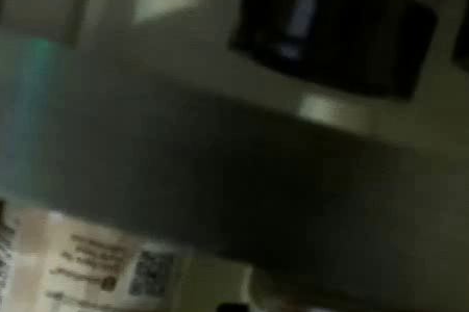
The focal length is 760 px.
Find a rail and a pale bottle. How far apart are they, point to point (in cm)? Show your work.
Rail: pixel (155, 163), depth ≈ 11.4 cm
Pale bottle: pixel (84, 307), depth ≈ 15.4 cm
Gap across the image ≈ 2.9 cm
Depth gap = 15.4 − 11.4 = 4.0 cm
Total distance = √(gap across the image² + depth gap²) = √(2.9² + 4.0²) = 4.9 cm
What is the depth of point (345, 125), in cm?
19.1
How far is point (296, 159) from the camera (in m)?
0.115
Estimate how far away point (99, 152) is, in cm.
11.3
